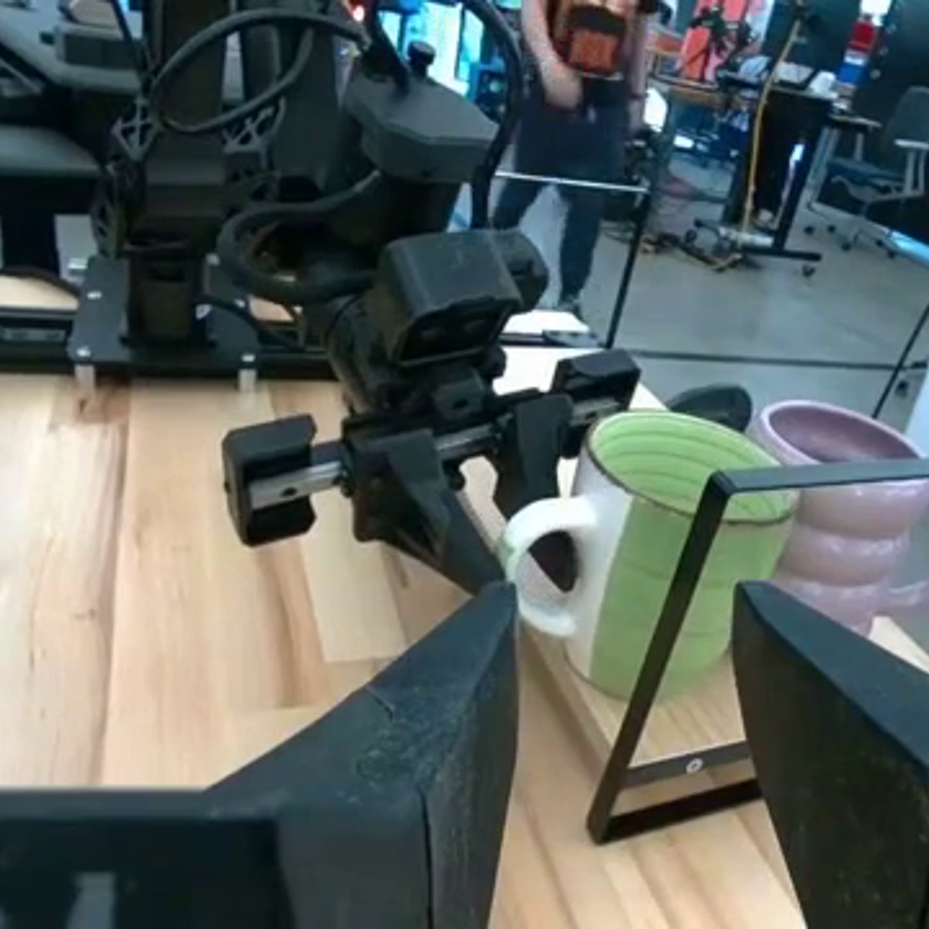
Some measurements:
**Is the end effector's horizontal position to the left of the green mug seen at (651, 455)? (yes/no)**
Yes

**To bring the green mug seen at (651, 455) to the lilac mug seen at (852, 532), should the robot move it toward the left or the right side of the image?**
Right

